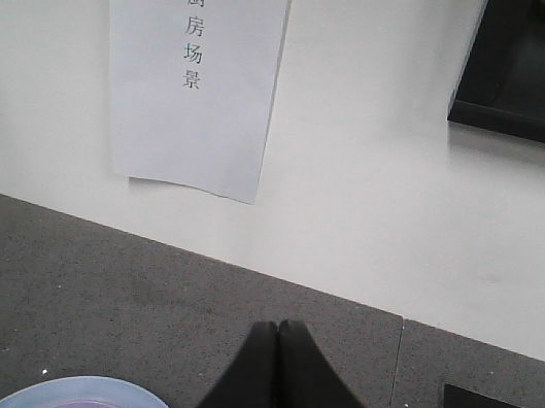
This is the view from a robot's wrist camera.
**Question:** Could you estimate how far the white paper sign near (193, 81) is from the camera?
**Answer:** Around 0.646 metres.

